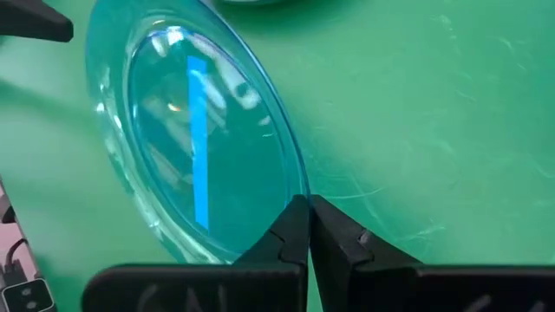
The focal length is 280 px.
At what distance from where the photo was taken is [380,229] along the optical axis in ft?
0.815

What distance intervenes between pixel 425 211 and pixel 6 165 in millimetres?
563

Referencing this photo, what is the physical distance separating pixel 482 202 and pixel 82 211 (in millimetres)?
441

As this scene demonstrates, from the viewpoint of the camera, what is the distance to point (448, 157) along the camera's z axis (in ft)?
0.782

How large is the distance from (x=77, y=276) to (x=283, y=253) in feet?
1.318

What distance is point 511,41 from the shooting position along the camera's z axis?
23.4 cm

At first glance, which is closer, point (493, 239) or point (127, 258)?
point (493, 239)

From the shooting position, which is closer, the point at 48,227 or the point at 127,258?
the point at 127,258

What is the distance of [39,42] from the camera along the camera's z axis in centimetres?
43.2

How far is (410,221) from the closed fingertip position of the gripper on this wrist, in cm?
17.2

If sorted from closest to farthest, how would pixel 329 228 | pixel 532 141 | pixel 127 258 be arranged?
pixel 329 228 → pixel 532 141 → pixel 127 258

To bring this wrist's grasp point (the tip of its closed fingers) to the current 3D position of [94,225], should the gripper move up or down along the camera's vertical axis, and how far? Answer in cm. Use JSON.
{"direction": "down", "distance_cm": 6.7}

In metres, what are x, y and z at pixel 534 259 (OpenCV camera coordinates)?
(0.195, 0.078, 0.212)

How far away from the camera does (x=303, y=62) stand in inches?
11.53

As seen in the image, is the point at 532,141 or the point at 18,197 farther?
the point at 18,197

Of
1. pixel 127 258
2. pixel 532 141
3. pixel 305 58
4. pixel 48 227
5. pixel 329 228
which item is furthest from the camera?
pixel 48 227

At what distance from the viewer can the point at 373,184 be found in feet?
0.836

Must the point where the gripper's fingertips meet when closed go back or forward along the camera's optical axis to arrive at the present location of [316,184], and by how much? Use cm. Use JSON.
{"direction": "forward", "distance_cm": 16.3}

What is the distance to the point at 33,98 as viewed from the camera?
1.380 ft

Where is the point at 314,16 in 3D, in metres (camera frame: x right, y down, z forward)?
(0.038, -0.149, 0.295)

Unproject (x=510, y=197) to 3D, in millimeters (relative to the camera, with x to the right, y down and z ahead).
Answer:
(185, 31, 221)

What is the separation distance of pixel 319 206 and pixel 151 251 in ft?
0.960

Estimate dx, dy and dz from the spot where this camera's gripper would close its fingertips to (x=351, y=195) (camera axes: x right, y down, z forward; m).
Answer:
(0.057, 0.016, 0.150)

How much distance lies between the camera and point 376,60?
26.9 centimetres

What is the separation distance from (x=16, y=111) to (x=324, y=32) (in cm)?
47.7

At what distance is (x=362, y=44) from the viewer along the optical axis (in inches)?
10.82

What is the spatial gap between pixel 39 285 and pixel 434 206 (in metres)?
0.465
